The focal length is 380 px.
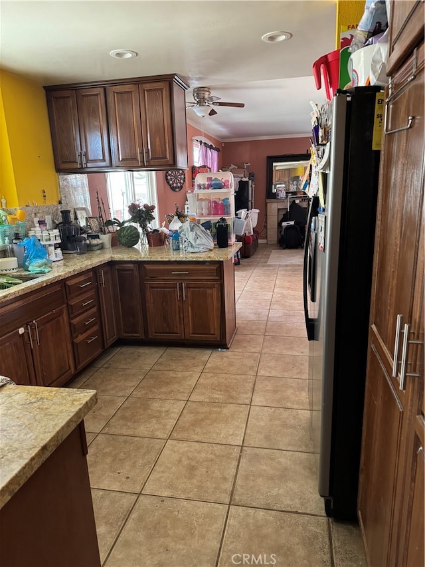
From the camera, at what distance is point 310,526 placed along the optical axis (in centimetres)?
165

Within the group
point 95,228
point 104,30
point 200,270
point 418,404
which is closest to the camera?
point 418,404

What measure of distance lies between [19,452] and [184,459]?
4.73ft

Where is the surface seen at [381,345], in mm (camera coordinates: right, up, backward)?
(534, -195, -1211)

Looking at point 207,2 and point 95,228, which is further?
point 95,228

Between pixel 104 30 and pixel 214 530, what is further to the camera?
pixel 104 30

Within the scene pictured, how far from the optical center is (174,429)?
235 cm

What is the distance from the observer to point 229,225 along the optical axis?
3.71m

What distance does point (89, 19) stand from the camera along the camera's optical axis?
2195 mm

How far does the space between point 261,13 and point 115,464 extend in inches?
104

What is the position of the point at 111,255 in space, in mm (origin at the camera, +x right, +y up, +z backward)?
(-890, 245, -3367)

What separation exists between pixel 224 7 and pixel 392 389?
2131 mm

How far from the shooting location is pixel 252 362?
3217mm

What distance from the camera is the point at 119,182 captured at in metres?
4.91

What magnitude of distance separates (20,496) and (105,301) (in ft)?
8.63

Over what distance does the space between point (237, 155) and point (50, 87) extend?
6478 millimetres

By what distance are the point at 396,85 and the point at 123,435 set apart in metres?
2.18

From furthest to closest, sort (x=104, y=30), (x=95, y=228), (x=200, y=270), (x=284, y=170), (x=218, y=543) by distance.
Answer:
1. (x=284, y=170)
2. (x=95, y=228)
3. (x=200, y=270)
4. (x=104, y=30)
5. (x=218, y=543)

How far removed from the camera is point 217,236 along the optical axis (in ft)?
11.7

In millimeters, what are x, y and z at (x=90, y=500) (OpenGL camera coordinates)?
(-345, -613, -1085)

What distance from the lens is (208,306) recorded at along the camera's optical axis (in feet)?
11.0

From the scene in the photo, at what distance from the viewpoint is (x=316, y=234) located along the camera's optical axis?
1829 mm
